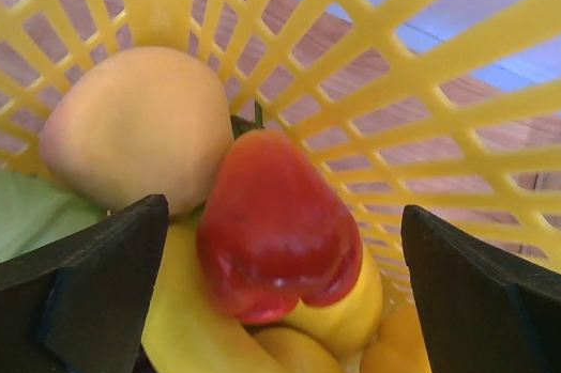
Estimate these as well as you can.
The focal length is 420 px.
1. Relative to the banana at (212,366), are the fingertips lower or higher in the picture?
higher
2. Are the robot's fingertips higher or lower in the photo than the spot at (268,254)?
higher
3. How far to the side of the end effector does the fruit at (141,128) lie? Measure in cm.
5.8 cm to the left
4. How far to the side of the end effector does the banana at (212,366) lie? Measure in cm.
2.4 cm to the left
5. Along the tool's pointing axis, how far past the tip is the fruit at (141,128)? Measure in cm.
about 3.4 cm
